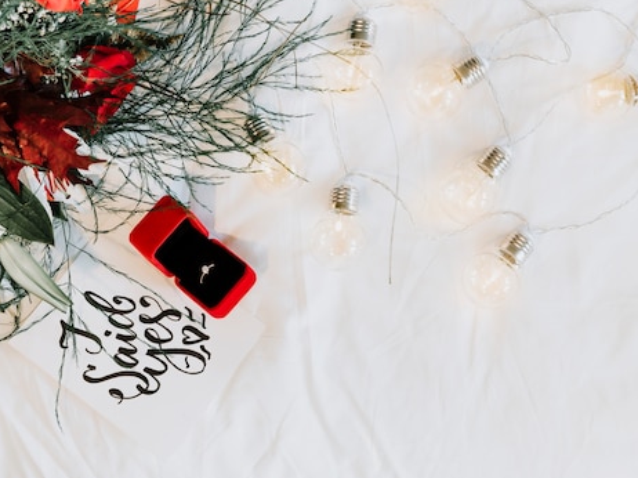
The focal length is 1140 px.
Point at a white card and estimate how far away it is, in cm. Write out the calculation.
Location: (137, 344)
Endpoints: (43, 306), (220, 391)
Size in pixels = √((220 - 43)² + (391 - 306)²) = 196 px
Actual size ≈ 13.2 cm
Distance from the camera = focal length · actual size / size in pixels = 1140 · 13.2 / 196 = 76.8 cm
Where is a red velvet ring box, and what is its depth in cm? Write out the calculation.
Location: (192, 257)
Endpoints: (145, 214), (239, 299)
Size in pixels = √((239 - 145)² + (299 - 214)²) = 127 px
Actual size ≈ 8.3 cm
Distance from the camera = focal length · actual size / size in pixels = 1140 · 8.3 / 127 = 74.5 cm
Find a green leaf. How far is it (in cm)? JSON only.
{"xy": [10, 205], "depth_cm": 63.2}
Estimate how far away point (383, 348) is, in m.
0.759
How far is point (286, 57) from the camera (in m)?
0.764
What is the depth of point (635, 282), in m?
0.751
